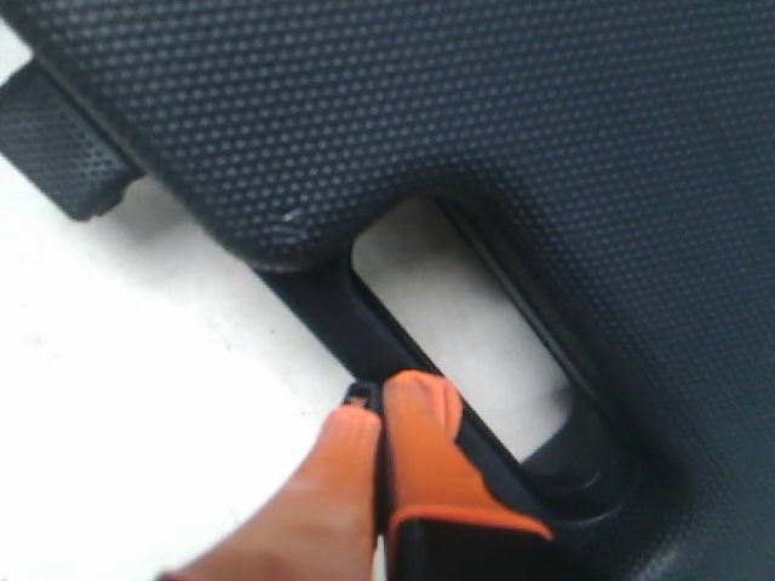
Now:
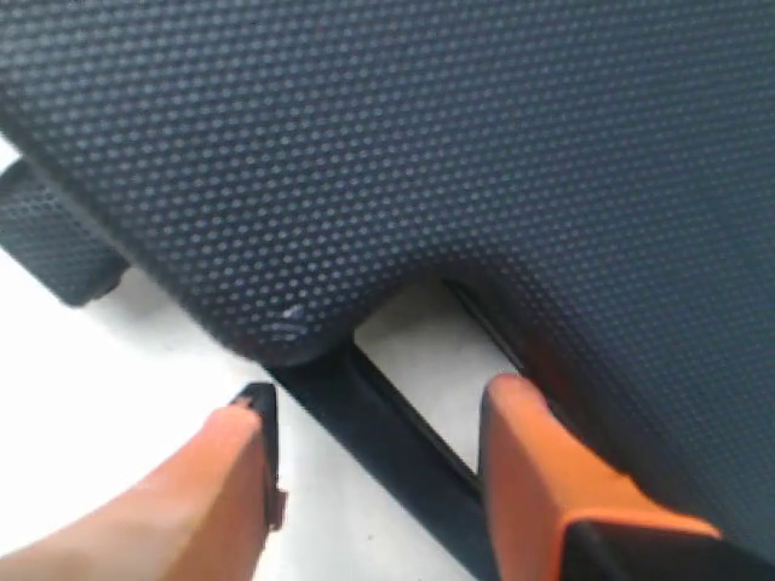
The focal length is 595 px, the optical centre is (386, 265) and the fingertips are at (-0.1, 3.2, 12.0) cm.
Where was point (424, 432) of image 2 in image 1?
[422, 359]
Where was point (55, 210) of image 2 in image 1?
[58, 120]
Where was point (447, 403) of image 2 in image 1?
[441, 338]
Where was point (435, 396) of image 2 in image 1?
[428, 330]
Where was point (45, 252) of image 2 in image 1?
[48, 163]
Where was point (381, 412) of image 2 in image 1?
[376, 331]
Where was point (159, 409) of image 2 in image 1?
[157, 331]
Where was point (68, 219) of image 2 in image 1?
[72, 130]
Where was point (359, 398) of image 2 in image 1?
[352, 313]
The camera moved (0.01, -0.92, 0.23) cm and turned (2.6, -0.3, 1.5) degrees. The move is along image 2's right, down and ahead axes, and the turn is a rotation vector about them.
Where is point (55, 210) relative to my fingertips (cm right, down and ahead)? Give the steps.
Same point in image 1: (58, 120)
Lens distortion: small
With the camera's turn undone = (58, 120) rotated by (-2.6, 0.3, -1.5) degrees = (62, 157)
Parallax in y = 157 - 210 = -53 px
Pixels from centre = 157 - 265 = -108 px
Depth = (focal length × move down - pixels from centre × move ahead) / parallax = (595 × (-0.92) - (-108) × 0.23) / (-53) = (-547.4 - (-24.84)) / (-53) = -522.56 / (-53) = 9.9 cm
Right of the camera = (x - centre x) × depth / focal length = (55 - 386) × 9.9 / 595 = -5.5 cm
Down from the camera = (y - centre y) × depth / focal length = (210 - 265) × 9.9 / 595 = -0.9 cm
Offset = (right, down, depth) - fingertips = (-5.5, -0.9, 9.9) - (-0.1, 3.2, 12.0) = (-5.4, -4.1, -2.1) cm
If I closed now, would that point be between the fingertips? no
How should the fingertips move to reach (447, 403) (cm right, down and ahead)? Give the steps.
Same point in image 1: (441, 338)
Lens distortion: small
With the camera's turn undone = (441, 338) rotated by (-2.6, 0.3, -1.5) degrees = (447, 364)
Parallax in y = 364 - 403 = -39 px
Pixels from centre = 364 - 265 = 99 px
Depth = (focal length × move down - pixels from centre × move ahead) / parallax = (595 × (-0.92) - 99 × 0.23) / (-39) = (-547.4 - 22.77) / (-39) = -570.17 / (-39) = 14.6 cm
Right of the camera = (x - centre x) × depth / focal length = (447 - 386) × 14.6 / 595 = 1.5 cm
Down from the camera = (y - centre y) × depth / focal length = (403 - 265) × 14.6 / 595 = 3.4 cm
Offset = (right, down, depth) - fingertips = (1.5, 3.4, 14.6) - (-0.1, 3.2, 12.0) = (1.6, 0.2, 2.6) cm
If I closed now, would that point be between the fingertips? no
